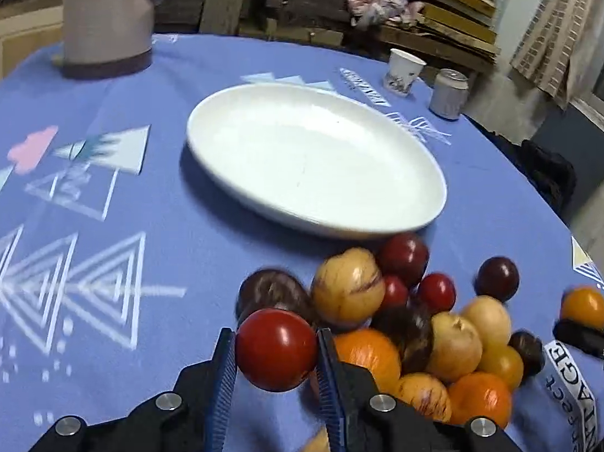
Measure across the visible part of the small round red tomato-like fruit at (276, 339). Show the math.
Real size ~ 3.0 cm
Opposite edges: (276, 308), (276, 391)
Size in pixels = 391 - 308 = 83 px
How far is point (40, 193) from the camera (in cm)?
24.1
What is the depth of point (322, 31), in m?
1.284
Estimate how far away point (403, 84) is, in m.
0.572
